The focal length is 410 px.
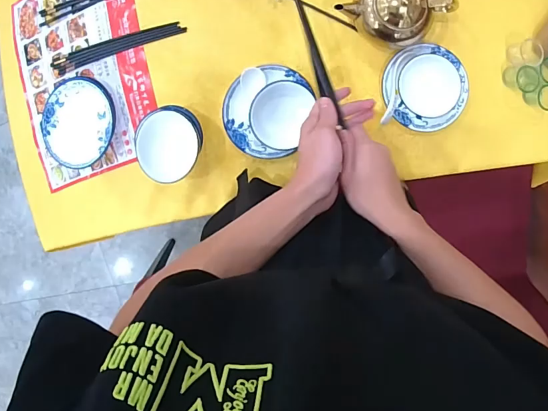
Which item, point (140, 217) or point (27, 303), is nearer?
point (140, 217)

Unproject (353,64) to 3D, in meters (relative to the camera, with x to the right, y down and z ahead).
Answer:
(0.131, -0.251, 0.682)

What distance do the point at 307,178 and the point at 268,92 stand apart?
280 mm

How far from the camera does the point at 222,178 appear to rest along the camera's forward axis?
75.0 centimetres

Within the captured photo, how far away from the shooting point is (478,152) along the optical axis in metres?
0.70

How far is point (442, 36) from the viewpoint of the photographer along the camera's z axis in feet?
2.15

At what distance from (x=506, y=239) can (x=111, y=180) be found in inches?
42.20

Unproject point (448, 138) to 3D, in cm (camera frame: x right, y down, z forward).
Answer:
(32.2, -13.1, 71.4)

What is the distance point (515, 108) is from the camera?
672mm

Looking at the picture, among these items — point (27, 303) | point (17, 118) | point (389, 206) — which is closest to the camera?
point (389, 206)

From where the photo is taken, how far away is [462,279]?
409 mm

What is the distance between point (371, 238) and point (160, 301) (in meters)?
0.27

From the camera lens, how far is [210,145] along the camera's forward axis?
2.388 ft

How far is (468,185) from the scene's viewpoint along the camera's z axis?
1113 millimetres

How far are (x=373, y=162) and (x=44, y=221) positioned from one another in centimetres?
71.5

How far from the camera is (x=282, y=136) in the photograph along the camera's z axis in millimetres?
703

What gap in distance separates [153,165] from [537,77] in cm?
70.3

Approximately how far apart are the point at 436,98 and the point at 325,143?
0.31 metres

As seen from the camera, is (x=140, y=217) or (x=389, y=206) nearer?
(x=389, y=206)

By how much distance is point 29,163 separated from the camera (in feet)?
2.47

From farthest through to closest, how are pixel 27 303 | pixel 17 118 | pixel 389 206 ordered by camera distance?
pixel 27 303
pixel 17 118
pixel 389 206

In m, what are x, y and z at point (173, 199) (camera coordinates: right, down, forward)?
(-0.191, -0.014, 0.757)
